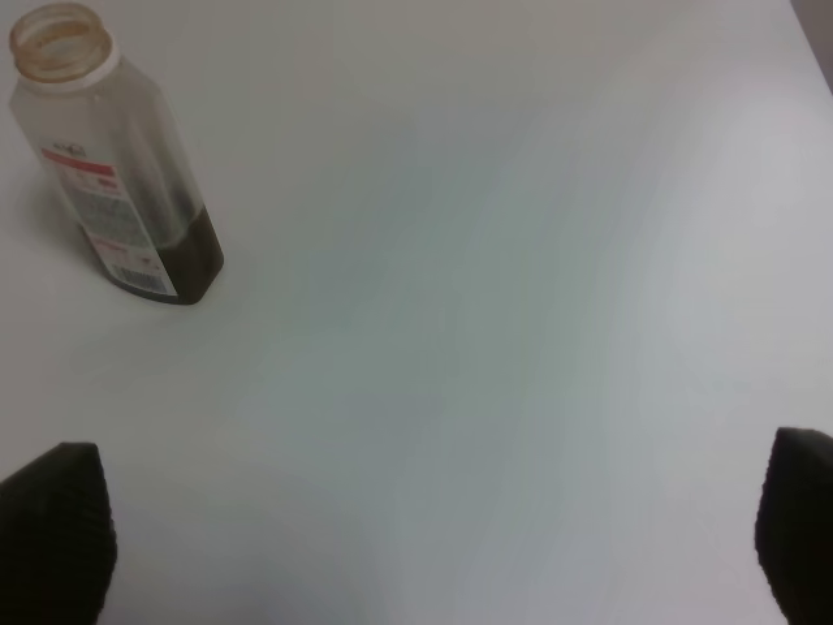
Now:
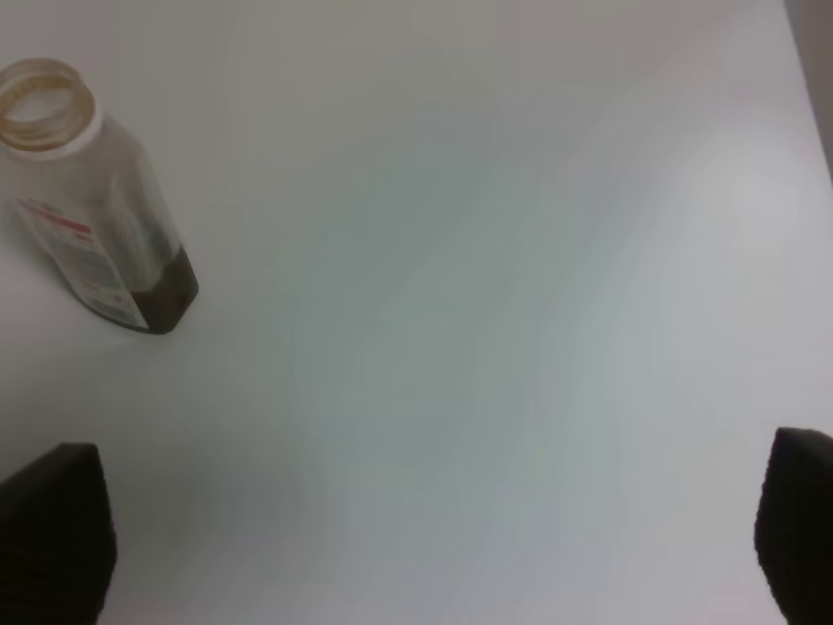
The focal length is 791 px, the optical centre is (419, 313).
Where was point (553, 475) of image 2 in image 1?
[592, 405]
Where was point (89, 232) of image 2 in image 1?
[112, 175]
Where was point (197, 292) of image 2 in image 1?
[222, 263]
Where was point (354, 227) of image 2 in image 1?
[371, 199]
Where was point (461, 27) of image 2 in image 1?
[460, 27]
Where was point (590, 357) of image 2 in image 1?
[617, 296]
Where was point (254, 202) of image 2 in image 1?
[273, 185]
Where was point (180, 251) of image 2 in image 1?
[202, 211]
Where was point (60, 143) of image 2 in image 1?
[80, 74]
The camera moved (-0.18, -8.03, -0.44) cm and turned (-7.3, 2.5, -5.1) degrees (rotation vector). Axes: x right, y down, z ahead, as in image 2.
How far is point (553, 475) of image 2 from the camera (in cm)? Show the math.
In image 1: (592, 405)
Lens distortion: small
With the camera's turn undone = (592, 405) rotated by (7.3, -2.5, 5.1) degrees = (551, 317)
Disparity in y = 317 - 475 = -158 px
Pixels from centre = 317 - 313 = 4 px
Depth = (focal length × move down - pixels from centre × move ahead) / disparity = (791 × (-8.03) - 4 × (-0.44)) / (-158) = (-6351.73 - (-1.76)) / (-158) = -6349.97 / (-158) = 40.2 cm
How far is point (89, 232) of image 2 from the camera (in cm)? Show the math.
In image 1: (112, 175)
Lens distortion: small
With the camera's turn undone = (112, 175) rotated by (7.3, -2.5, 5.1) degrees = (79, 35)
Disparity in y = 35 - 232 = -197 px
Pixels from centre = 35 - 313 = -278 px
Depth = (focal length × move down - pixels from centre × move ahead) / disparity = (791 × (-8.03) - (-278) × (-0.44)) / (-197) = (-6351.73 - 122.32) / (-197) = -6474.05 / (-197) = 32.9 cm
